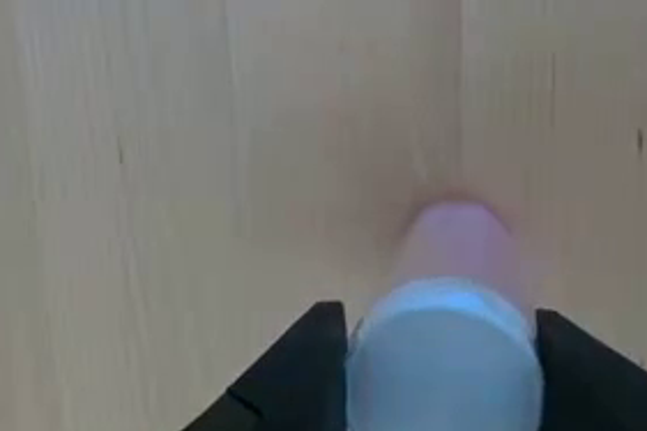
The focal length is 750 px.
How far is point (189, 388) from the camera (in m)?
0.168
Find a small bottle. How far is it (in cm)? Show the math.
Pixel: (443, 360)
Opposite edges: (353, 345), (533, 345)
Apparent size = 533 - 353 = 180 px
Physical size ≈ 2.1 cm
Distance from the camera = focal length × physical size / apparent size = 750 × 2.1 / 180 = 8.8 cm
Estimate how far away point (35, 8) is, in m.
0.152
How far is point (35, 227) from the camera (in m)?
0.164
